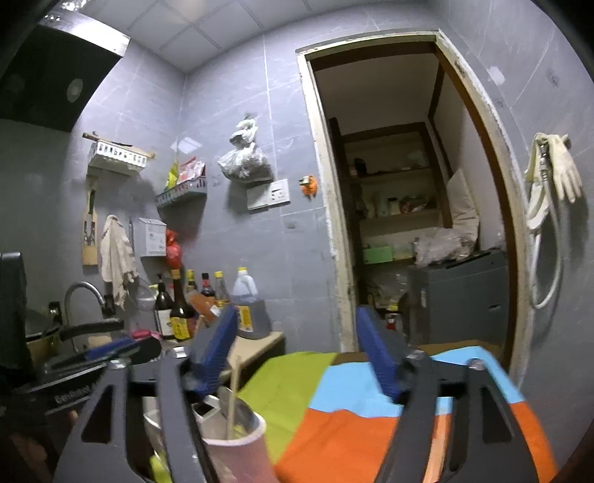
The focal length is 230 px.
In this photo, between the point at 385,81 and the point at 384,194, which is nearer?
the point at 385,81

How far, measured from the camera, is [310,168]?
776 mm

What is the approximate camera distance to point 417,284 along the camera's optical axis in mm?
1152

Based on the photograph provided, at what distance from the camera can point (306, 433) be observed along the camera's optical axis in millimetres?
243

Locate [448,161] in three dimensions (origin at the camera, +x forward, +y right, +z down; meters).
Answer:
(1.454, 1.251, -0.705)

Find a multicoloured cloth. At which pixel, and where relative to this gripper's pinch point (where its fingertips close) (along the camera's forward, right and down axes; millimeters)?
(353, 420), offset (128, 85, 217)

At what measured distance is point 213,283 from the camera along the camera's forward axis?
2.986ft

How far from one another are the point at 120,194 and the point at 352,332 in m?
1.06

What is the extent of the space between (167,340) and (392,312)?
5.263ft

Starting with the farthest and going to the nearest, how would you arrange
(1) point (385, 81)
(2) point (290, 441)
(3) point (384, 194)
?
1. (3) point (384, 194)
2. (1) point (385, 81)
3. (2) point (290, 441)

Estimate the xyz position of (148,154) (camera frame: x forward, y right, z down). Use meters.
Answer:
(0.759, -0.617, -0.393)

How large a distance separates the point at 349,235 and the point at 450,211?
4.406ft

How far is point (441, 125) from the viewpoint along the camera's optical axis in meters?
1.35

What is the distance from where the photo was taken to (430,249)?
1.08 metres

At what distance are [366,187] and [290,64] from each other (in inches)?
53.27

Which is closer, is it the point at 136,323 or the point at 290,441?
the point at 290,441

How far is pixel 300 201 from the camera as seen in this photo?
78.5cm

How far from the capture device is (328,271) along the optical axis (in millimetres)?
750
